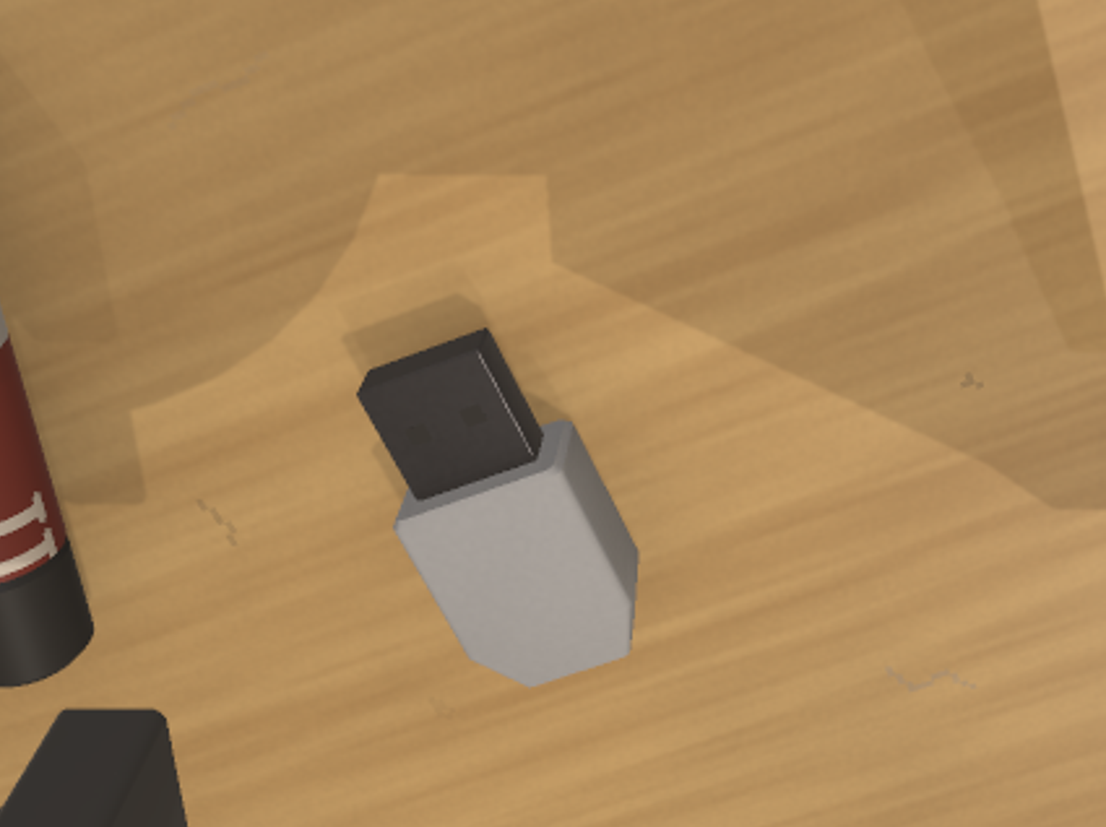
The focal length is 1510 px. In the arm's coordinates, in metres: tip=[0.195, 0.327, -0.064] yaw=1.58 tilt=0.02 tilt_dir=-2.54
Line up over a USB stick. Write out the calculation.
USB stick: at (503, 513)
Where the gripper would land: (754, 523)
Error right in the picture ≈ -0.022 m
Error up in the picture ≈ 0.008 m
Picture right, in the arm's axes = (cos(yaw), sin(yaw)) = (cos(1.58), sin(1.58)) = (-0.009, 1.000)
Picture up, in the arm's axes = (-sin(yaw), cos(yaw)) = (-1.000, -0.009)
Move = error right × picture right + error up × picture up = -0.022 × (-0.009, 1.000) + 0.008 × (-1.000, -0.009) = (-0.008, -0.022) m
Goal = tip + move = (0.195, 0.327) + (-0.008, -0.022) = (0.187, 0.305) m
Distance to move = √((-0.008)² + (-0.022)²) = 0.023 m
Lined up before the move (within 0.02 m)? 0.023 ≥ 0.02, so no
